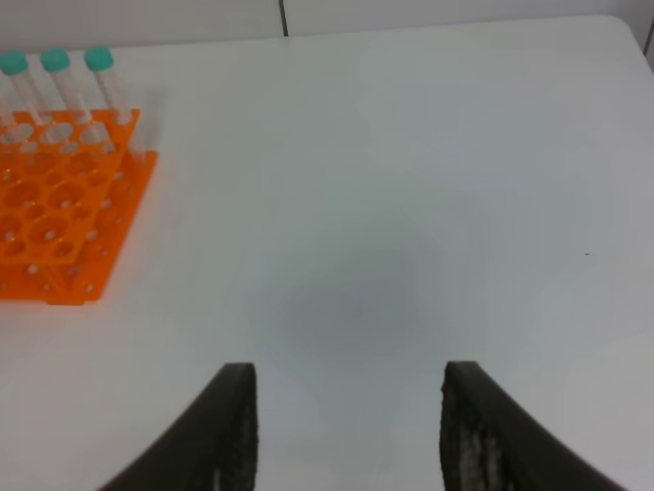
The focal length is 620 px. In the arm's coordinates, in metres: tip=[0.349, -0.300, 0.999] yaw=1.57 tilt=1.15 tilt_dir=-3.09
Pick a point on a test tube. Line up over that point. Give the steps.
Test tube: pixel (55, 60)
Spot straight below the gripper: below the image
Offset right in the image ≈ -0.212 m
Offset up in the image ≈ 0.369 m
Image right, in the arm's axes = (cos(yaw), sin(yaw)) = (cos(1.57), sin(1.57)) = (0.001, 1.000)
Image up, in the arm's axes = (-sin(yaw), cos(yaw)) = (-1.000, 0.001)
Move = offset right * image right + offset up * image up = -0.212 * (0.001, 1.000) + 0.369 * (-1.000, 0.001) = (-0.369, -0.212) m
New position = tip + move = (0.349, -0.300) + (-0.369, -0.212) = (-0.020, -0.512) m
Length of the move = sqrt((-0.369)^2 + (-0.212)^2) = 0.426 m
Already lined up (within 0.02 m)? 0.426 >= 0.02, so no
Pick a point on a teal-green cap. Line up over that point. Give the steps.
Teal-green cap: pixel (98, 58)
Spot straight below the gripper: below the image
Offset right in the image ≈ -0.178 m
Offset up in the image ≈ 0.366 m
Image right, in the arm's axes = (cos(yaw), sin(yaw)) = (cos(1.57), sin(1.57)) = (0.001, 1.000)
Image up, in the arm's axes = (-sin(yaw), cos(yaw)) = (-1.000, 0.001)
Move = offset right * image right + offset up * image up = -0.178 * (0.001, 1.000) + 0.366 * (-1.000, 0.001) = (-0.366, -0.178) m
New position = tip + move = (0.349, -0.300) + (-0.366, -0.178) = (-0.017, -0.478) m
Length of the move = sqrt((-0.366)^2 + (-0.178)^2) = 0.407 m
Already lined up (within 0.02 m)? 0.407 >= 0.02, so no
